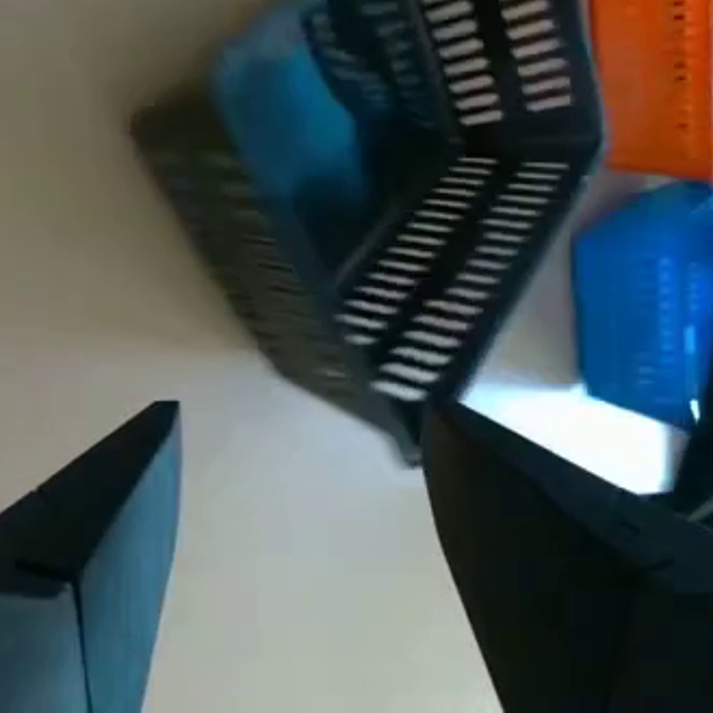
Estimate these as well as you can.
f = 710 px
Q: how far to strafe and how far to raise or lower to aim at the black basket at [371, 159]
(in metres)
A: right 0.031 m, up 0.023 m
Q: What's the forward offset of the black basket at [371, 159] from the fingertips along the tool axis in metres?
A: 0.162 m
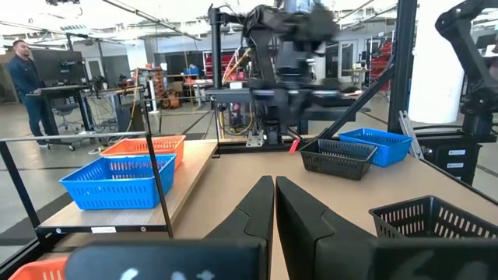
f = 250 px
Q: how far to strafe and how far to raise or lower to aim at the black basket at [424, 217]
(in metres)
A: right 0.243 m, down 0.172 m
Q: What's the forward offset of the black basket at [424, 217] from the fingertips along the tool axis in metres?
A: 0.211 m
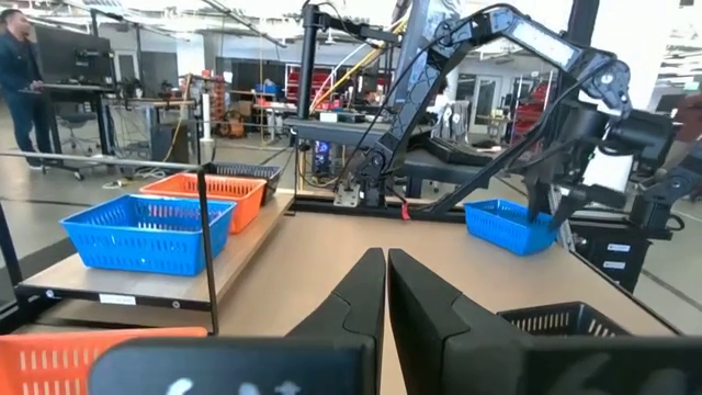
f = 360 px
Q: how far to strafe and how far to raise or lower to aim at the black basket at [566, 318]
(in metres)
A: right 0.214 m, down 0.189 m
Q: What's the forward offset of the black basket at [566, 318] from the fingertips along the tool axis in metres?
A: 0.213 m
